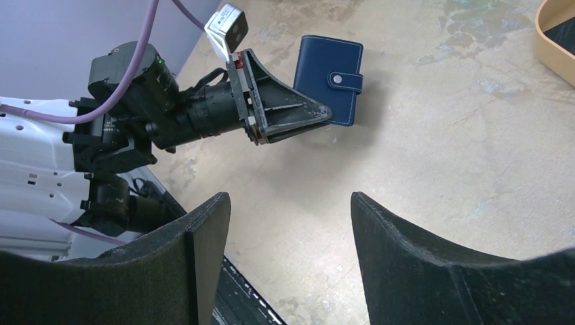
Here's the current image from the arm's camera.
In which direction and by how much should the end effector translate sideways to align with the tan tray at 548,54? Round it.
Right: 0.24 m
So is the card holder at 328,79 left of the fingers, or right of them?
Right
What's the forward offset of the card holder at 328,79 from the fingertips along the tool axis? Round it.
0.21 m
